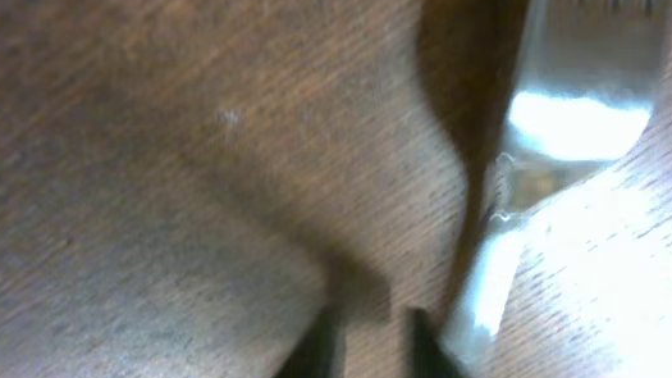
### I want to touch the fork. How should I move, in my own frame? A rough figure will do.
Right: 43 millimetres, up: 59 millimetres, forward: 9 millimetres

